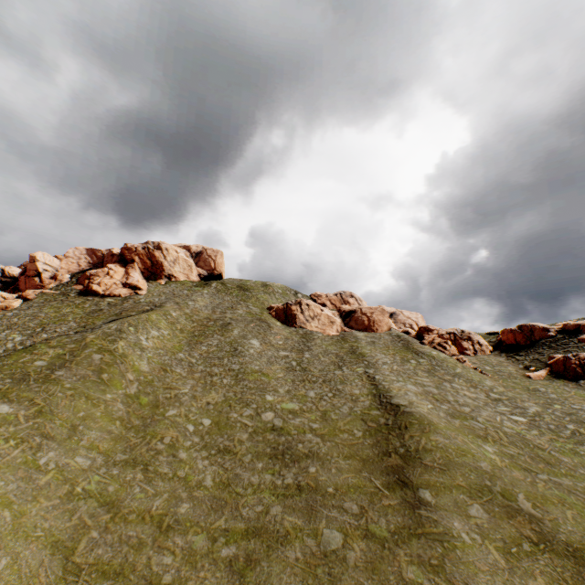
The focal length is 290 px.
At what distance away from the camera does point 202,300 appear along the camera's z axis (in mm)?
63781

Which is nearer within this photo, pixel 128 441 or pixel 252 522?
pixel 252 522

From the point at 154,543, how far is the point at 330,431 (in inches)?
579

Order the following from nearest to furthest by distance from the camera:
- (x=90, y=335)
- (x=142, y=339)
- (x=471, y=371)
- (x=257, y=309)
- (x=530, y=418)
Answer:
(x=530, y=418)
(x=90, y=335)
(x=142, y=339)
(x=471, y=371)
(x=257, y=309)

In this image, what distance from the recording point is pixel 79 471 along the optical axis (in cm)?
1900

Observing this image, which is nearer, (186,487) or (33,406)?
(186,487)

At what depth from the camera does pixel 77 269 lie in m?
70.8

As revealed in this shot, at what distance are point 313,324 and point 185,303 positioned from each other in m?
26.3

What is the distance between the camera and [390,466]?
817 inches

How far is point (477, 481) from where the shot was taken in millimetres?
19203

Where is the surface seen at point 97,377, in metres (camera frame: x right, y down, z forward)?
(-18.78, 8.13, 28.14)

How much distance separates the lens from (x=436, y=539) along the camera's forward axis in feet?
50.2

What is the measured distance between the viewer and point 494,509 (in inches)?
680

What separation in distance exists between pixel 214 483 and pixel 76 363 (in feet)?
63.9

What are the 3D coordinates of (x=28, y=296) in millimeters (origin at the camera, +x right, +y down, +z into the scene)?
(-50910, 794, 56469)

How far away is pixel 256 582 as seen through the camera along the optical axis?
45.4 ft

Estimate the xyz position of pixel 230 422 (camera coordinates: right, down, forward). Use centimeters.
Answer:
(-567, 1196, 2686)

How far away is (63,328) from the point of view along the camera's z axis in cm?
4709

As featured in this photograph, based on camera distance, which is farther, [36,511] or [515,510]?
[515,510]

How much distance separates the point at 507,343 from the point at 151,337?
6150 cm

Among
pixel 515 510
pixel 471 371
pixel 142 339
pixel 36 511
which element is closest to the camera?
pixel 36 511

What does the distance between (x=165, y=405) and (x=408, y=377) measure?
2763 cm

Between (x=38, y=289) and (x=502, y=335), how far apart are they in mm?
96101
